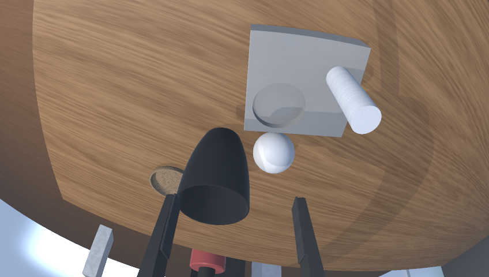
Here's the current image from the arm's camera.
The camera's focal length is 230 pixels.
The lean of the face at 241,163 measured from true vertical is 5 degrees.
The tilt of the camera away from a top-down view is 40 degrees.
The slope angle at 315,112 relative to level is 0 degrees.
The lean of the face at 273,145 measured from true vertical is 29 degrees.
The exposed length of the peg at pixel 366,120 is 6 centimeters.
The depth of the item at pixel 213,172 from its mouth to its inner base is 8 centimeters.
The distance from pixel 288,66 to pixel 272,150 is 8 centimeters.
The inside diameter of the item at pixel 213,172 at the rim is 6 centimeters.
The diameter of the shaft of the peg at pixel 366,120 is 2 centimeters.
